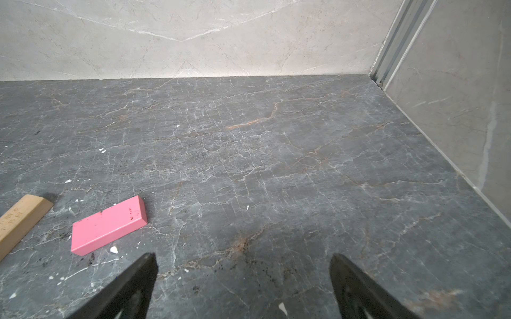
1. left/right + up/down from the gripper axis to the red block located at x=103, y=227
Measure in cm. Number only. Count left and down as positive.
(13.3, 3.9)
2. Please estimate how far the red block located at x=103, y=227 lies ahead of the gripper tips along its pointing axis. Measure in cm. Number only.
5.9
